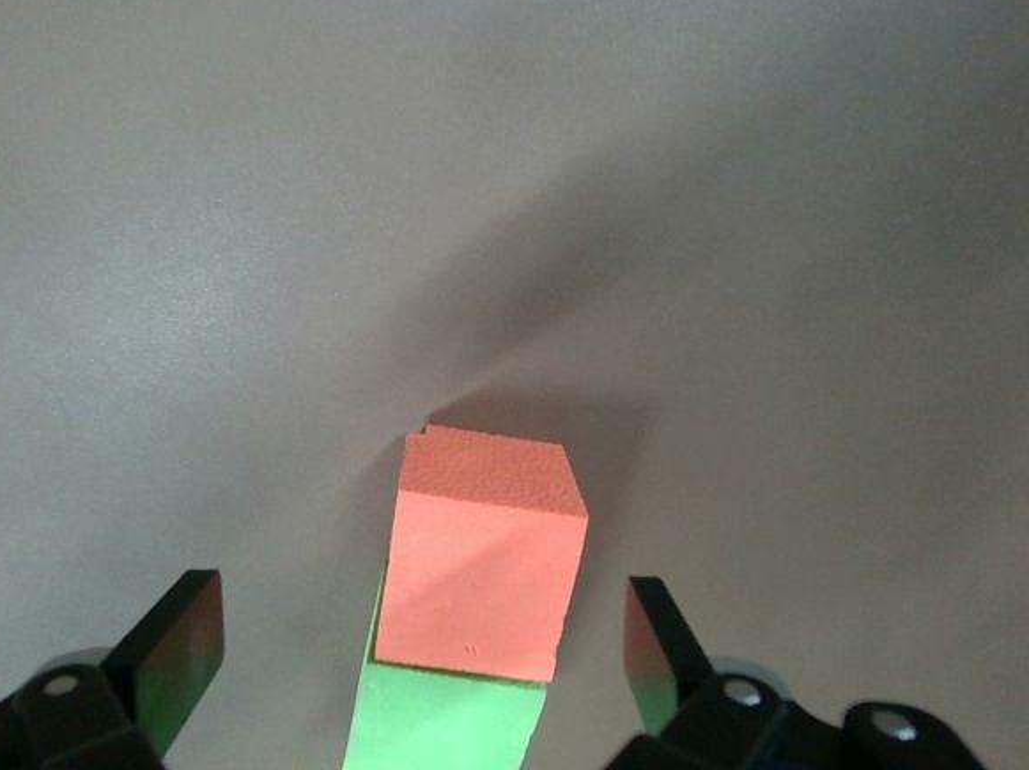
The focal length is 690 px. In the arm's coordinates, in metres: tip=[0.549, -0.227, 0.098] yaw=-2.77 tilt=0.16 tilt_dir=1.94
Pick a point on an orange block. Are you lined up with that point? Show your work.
Orange block: pixel (480, 567)
Where the gripper would land: (433, 520)
Offset right in the image ≈ 0.014 m
Offset up in the image ≈ -0.016 m
Image right, in the arm's axes = (cos(yaw), sin(yaw)) = (cos(-2.77), sin(-2.77)) = (-0.932, -0.363)
Image up, in the arm's axes = (-sin(yaw), cos(yaw)) = (0.363, -0.932)
Move = offset right × image right + offset up × image up = 0.014 × (-0.932, -0.363) + (-0.016) × (0.363, -0.932) = (-0.019, 0.010) m
New position = tip + move = (0.549, -0.227) + (-0.019, 0.010) = (0.530, -0.217) m
Length of the move = √((-0.019)² + 0.010²) = 0.021 m
Lined up (within 0.02 m)? 0.021 ≥ 0.02, so no
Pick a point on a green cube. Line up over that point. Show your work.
Green cube: pixel (447, 726)
Where the gripper would land: (433, 520)
Offset right in the image ≈ 0.002 m
Offset up in the image ≈ -0.077 m
Image right, in the arm's axes = (cos(yaw), sin(yaw)) = (cos(-2.77), sin(-2.77)) = (-0.932, -0.363)
Image up, in the arm's axes = (-sin(yaw), cos(yaw)) = (0.363, -0.932)
Move = offset right × image right + offset up × image up = 0.002 × (-0.932, -0.363) + (-0.077) × (0.363, -0.932) = (-0.030, 0.071) m
New position = tip + move = (0.549, -0.227) + (-0.030, 0.071) = (0.519, -0.156) m
Length of the move = √((-0.030)² + 0.071²) = 0.077 m
Already lined up (within 0.02 m)? 0.077 ≥ 0.02, so no
